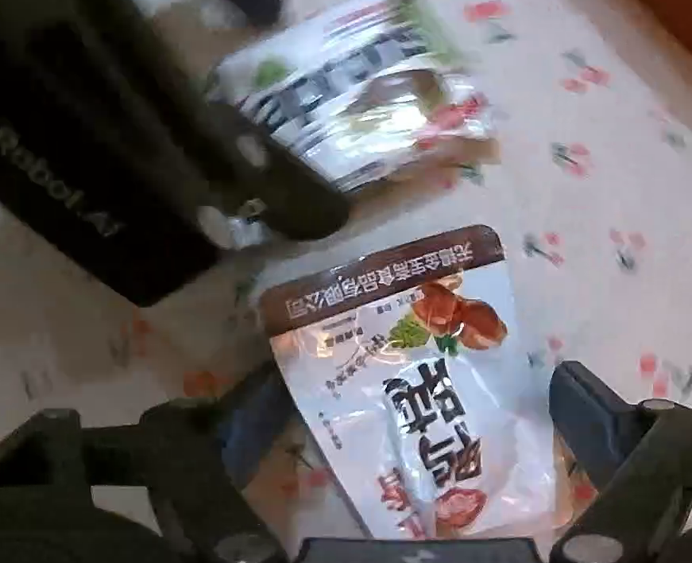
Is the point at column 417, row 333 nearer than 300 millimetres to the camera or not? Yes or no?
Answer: yes
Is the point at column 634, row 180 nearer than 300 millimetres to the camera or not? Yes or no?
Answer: yes
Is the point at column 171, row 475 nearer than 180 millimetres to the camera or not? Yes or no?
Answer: yes
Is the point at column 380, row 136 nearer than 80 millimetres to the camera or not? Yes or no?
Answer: no
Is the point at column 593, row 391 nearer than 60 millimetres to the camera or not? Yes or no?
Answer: no
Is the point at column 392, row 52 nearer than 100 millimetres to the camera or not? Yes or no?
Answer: no
